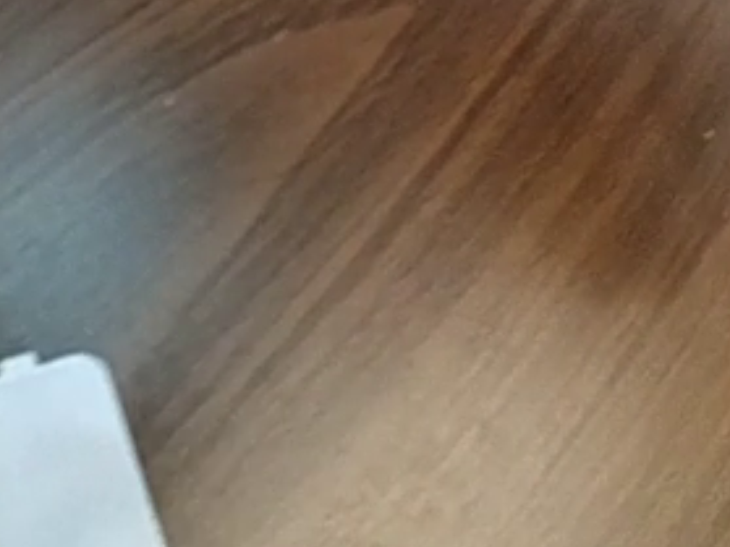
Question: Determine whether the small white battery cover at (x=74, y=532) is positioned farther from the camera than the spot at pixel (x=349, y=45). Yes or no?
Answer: no

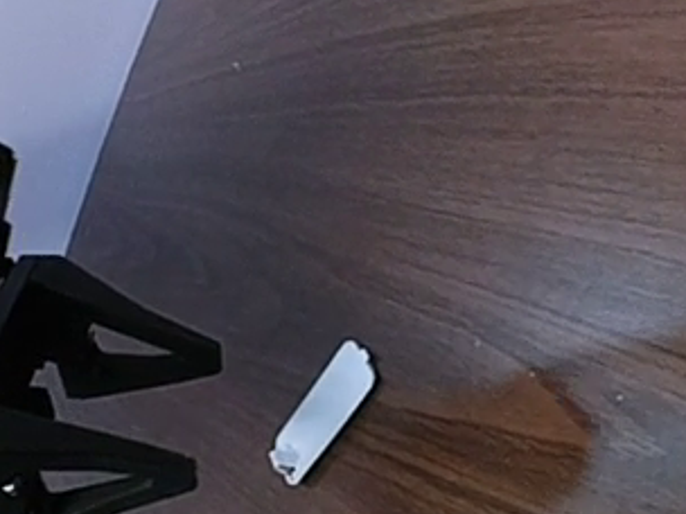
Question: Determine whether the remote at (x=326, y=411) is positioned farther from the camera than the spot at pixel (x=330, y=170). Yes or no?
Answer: no

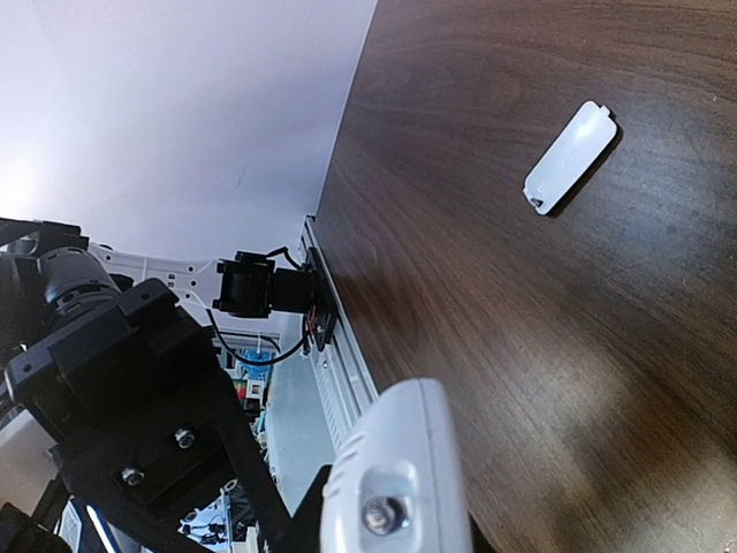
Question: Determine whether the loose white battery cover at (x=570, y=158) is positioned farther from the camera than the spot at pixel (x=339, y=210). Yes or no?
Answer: no

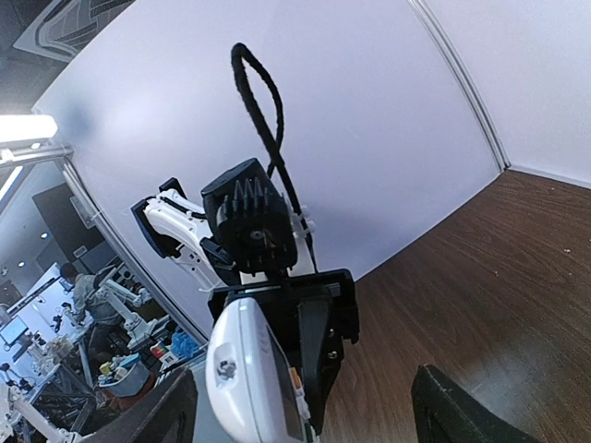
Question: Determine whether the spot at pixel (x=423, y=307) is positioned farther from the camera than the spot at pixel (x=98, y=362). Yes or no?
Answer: no

